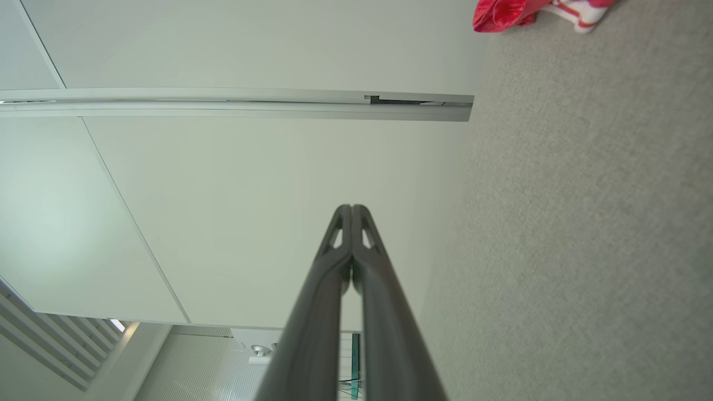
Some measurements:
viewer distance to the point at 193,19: 57.4 cm
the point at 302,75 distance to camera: 63.4 cm
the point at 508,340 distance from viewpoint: 24.8 cm
